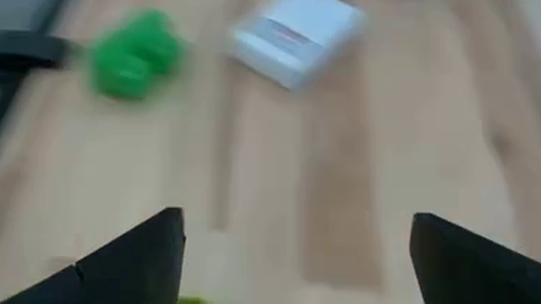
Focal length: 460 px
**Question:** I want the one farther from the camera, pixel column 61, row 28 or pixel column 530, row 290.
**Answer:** pixel column 61, row 28

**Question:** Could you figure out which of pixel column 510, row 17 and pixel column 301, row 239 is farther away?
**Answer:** pixel column 510, row 17

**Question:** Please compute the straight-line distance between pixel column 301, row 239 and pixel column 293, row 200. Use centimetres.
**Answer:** 2.6 cm

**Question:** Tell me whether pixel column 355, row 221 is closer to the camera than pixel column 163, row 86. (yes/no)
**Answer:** yes

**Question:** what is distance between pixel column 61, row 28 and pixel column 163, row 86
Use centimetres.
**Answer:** 9.8 cm

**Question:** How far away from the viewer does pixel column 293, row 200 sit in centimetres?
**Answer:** 27.8 cm

